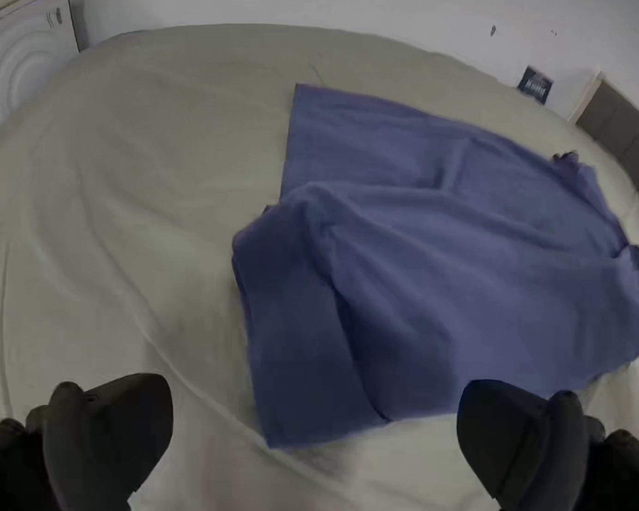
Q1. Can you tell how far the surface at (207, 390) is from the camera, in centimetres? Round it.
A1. Approximately 12 cm

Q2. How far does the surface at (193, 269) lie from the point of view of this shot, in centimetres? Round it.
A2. Approximately 15 cm

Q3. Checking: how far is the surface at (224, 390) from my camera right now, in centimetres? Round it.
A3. Approximately 12 cm

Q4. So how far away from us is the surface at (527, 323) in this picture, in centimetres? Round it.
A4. Approximately 16 cm

